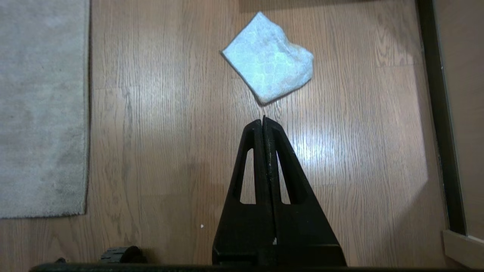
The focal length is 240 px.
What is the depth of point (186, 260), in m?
0.604
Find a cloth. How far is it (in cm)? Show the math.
Location: (269, 56)
Opposite edges: (238, 34), (297, 89)
Apparent span = √((297 - 238)² + (89 - 34)²) = 81 px
Actual span ≈ 21.9 cm
Distance = focal length · actual span / apparent span = 240 · 21.9 / 81 = 64.9 cm
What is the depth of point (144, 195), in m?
0.638
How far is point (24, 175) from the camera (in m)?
0.651
